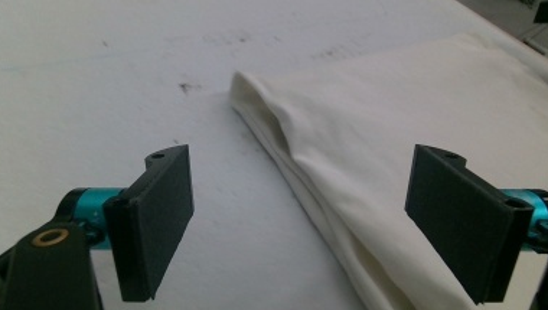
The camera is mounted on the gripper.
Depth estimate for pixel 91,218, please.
7.3 centimetres.
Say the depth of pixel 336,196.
16.1 centimetres.
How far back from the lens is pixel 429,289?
13.8 centimetres.
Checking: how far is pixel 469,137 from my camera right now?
23.9 centimetres.
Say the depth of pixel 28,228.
11.5 centimetres.
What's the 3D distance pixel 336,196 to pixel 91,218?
11.6 centimetres.
